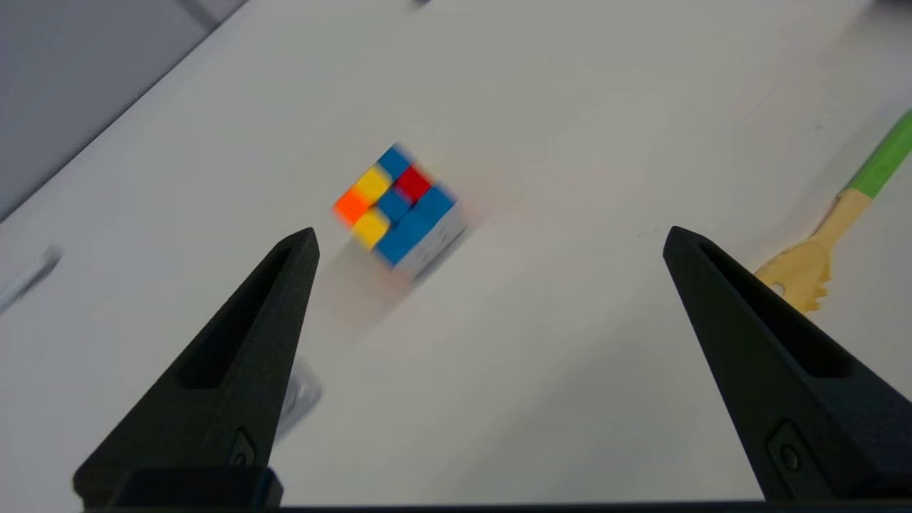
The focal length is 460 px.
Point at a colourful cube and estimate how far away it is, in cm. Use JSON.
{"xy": [397, 209], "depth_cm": 27.5}
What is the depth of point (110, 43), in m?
0.344
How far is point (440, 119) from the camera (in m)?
0.341
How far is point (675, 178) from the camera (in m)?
0.307
